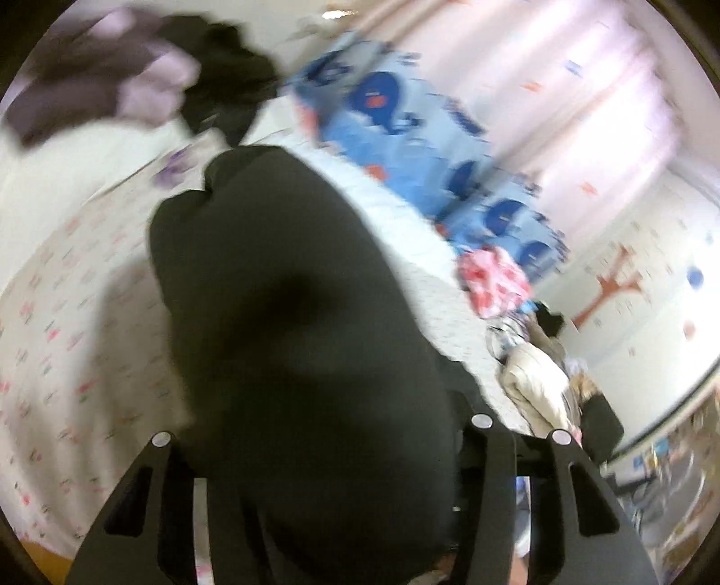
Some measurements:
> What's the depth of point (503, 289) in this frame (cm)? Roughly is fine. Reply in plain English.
Roughly 98 cm.
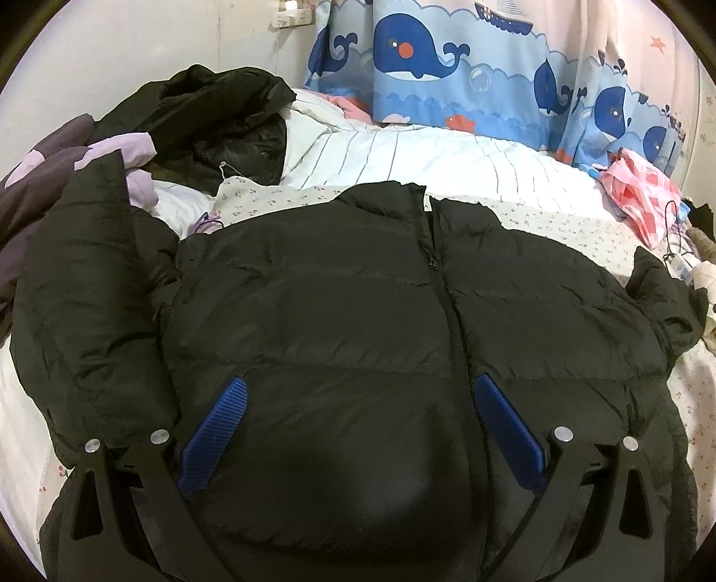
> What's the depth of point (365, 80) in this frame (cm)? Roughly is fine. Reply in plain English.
Roughly 70 cm.
